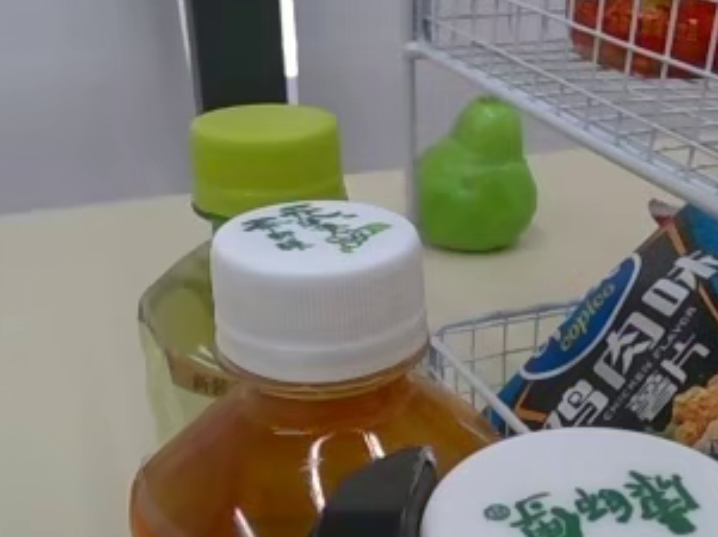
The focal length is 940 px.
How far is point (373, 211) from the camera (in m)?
0.14
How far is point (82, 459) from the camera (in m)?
0.35
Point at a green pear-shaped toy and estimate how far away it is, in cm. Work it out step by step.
Pixel: (475, 182)
Edge pixels: (418, 175), (530, 175)
Apparent size = 530 − 418 = 112 px
Physical size ≈ 6.3 cm
Depth = focal length × physical size / apparent size = 940 × 6.3 / 112 = 52.9 cm
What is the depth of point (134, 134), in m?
0.73
